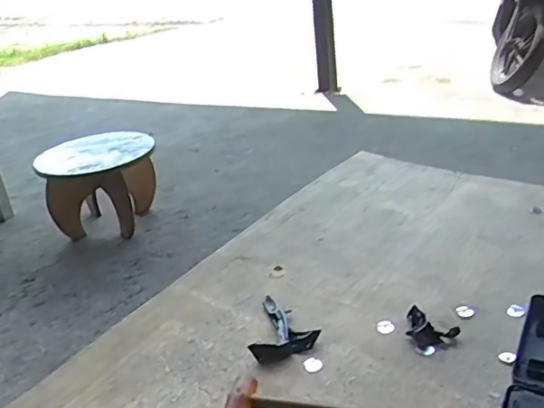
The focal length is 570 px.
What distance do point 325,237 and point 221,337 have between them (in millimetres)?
456

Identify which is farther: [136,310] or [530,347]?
[136,310]

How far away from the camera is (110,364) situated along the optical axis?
1.208m

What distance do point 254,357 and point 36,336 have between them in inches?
21.47

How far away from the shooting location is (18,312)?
1.441 meters

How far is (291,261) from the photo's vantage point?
4.915 feet

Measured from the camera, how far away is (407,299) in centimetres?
132.4

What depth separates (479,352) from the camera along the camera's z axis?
1121 mm

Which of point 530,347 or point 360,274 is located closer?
point 530,347

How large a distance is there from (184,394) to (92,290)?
0.511 m

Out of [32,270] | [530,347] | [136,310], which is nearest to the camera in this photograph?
[530,347]

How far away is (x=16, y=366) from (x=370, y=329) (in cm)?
77.9

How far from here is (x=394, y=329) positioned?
1218 mm

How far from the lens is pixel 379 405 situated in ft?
3.378

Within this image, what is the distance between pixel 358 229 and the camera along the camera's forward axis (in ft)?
5.201

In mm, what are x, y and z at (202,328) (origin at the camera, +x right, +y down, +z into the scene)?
(-158, 283, 1294)

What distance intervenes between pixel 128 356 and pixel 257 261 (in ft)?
1.355

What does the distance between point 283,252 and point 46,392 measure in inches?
25.98

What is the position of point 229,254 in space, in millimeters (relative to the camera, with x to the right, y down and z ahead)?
(-113, 133, 1500)

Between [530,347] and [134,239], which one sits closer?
[530,347]

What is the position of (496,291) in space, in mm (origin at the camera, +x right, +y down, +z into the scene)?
(506, 196, 1277)

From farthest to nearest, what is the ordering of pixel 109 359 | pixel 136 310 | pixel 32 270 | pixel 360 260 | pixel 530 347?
pixel 32 270 → pixel 360 260 → pixel 136 310 → pixel 109 359 → pixel 530 347

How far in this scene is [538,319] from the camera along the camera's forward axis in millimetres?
1136
